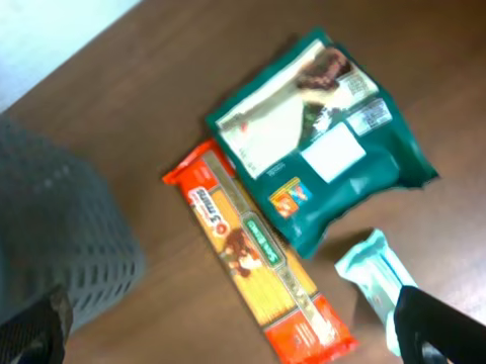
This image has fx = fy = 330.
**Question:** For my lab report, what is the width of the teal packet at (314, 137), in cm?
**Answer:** That'd be about 18.8 centimeters.

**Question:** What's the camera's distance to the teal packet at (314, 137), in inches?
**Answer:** That's 15.2 inches.

